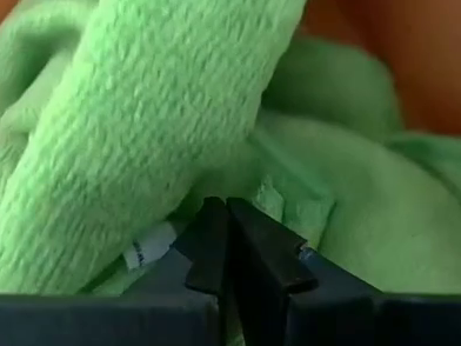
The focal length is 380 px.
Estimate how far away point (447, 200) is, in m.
0.109
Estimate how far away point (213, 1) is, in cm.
8.1
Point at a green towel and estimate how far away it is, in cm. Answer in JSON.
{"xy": [140, 50], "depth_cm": 7.9}
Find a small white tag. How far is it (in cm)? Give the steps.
Position in the image: (151, 246)
Endpoints: (126, 263), (174, 230)
Apparent span = sqrt((174 - 126)^2 + (263 - 230)^2) = 58 px
True span: about 1.4 cm
Distance = focal length * true span / apparent span = 380 * 1.4 / 58 = 9.2 cm
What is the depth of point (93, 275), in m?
0.086
